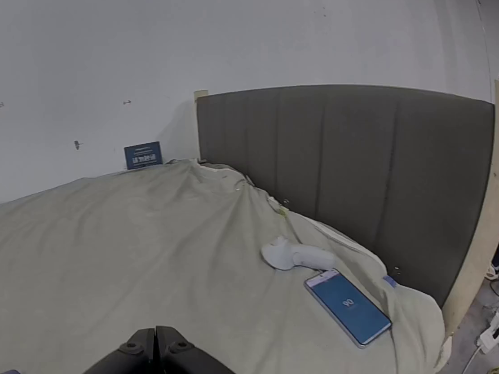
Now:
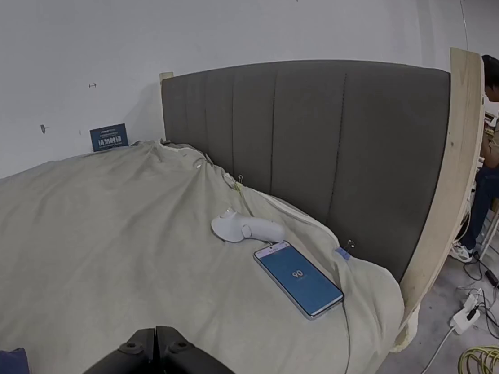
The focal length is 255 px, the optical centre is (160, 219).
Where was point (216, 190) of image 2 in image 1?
[261, 215]
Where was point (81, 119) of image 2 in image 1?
[114, 136]
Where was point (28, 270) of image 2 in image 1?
[72, 295]
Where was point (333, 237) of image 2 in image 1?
[381, 265]
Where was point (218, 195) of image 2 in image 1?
[264, 220]
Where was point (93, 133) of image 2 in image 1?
[127, 150]
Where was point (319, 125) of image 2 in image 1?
[369, 153]
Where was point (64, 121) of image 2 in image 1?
[98, 138]
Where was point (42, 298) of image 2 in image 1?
[89, 326]
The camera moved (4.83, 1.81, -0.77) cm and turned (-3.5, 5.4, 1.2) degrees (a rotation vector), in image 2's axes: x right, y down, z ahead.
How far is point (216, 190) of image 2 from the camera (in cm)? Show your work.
In image 1: (261, 215)
Lens distortion: too large to triangulate
Estimated depth ≈ 58.4 cm
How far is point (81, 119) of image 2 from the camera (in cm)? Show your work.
In image 1: (114, 136)
Lens distortion: too large to triangulate
Estimated depth ≈ 113.2 cm
